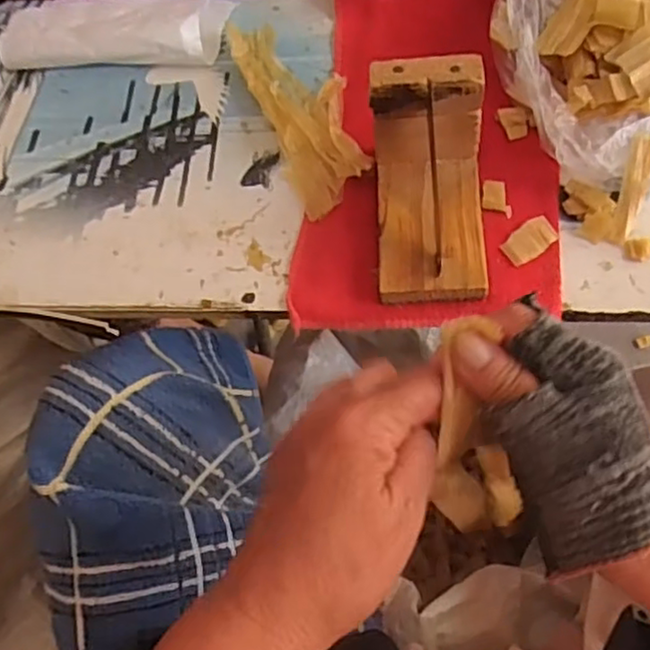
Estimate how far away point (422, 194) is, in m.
0.325
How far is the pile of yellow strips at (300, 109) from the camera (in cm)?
43.2
